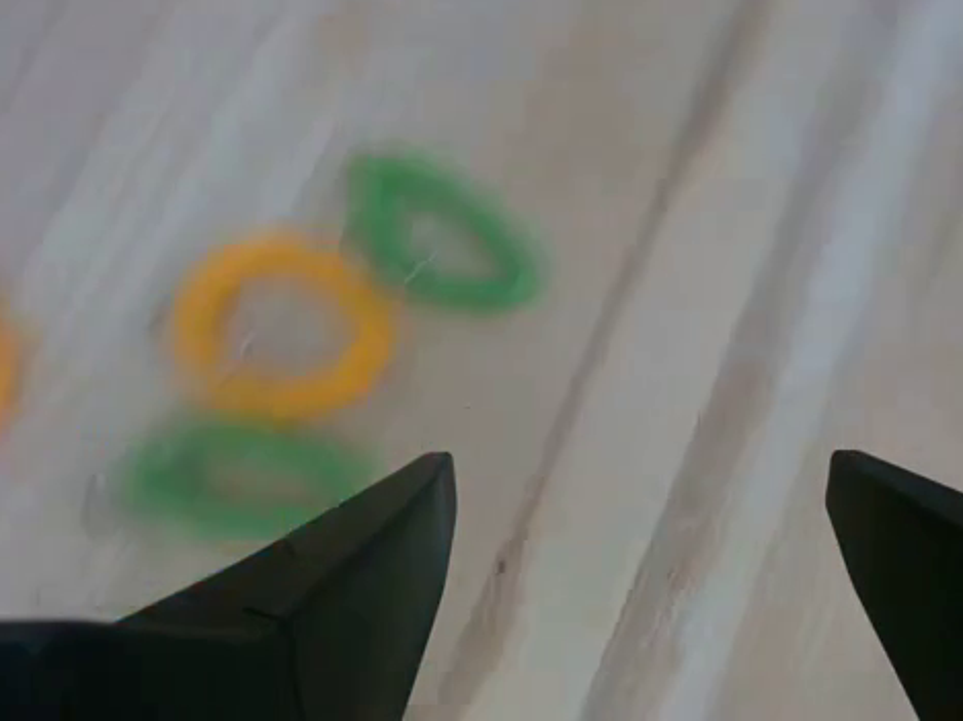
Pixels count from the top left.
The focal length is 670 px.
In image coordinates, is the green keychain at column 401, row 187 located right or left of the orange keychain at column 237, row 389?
Right.
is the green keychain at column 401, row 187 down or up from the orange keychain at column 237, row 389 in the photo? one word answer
Up.
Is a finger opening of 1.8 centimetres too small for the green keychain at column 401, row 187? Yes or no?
Yes.
